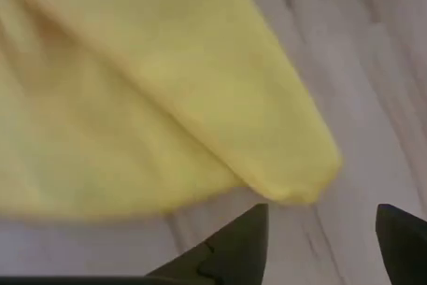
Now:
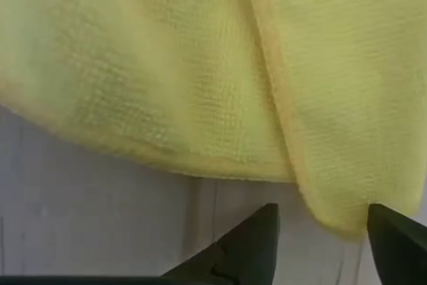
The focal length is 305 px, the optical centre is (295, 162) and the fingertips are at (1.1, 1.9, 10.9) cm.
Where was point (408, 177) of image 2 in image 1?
[320, 148]
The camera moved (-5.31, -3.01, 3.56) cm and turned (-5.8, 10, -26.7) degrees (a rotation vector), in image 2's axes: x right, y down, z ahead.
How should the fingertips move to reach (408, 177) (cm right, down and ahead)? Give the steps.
Match in image 1: (320, 148)
Lens distortion: small
Corrected for the turn = (320, 148) rotated by (5.8, -10, 26.7) degrees = (279, 118)
Parallax in x = 279 - 408 = -129 px
Pixels from centre = 279 - 295 = -16 px
Depth = (focal length · move right - pixels from centre · move ahead) / parallax = (305 · (-5.31) - (-16) · 3.56) / (-129) = (-1619.55 - (-56.96)) / (-129) = -1562.59 / (-129) = 12.1 cm
Right of the camera = (x - centre x) · depth / focal length = (408 - 295) · 12.1 / 305 = 4.5 cm
Down from the camera = (y - centre y) · depth / focal length = (177 - 162) · 12.1 / 305 = 0.6 cm
Offset = (right, down, depth) - fingertips = (4.5, 0.6, 12.1) - (1.1, 1.9, 10.9) = (3.4, -1.3, 1.2) cm
If I closed now, would that point be between the fingertips? no
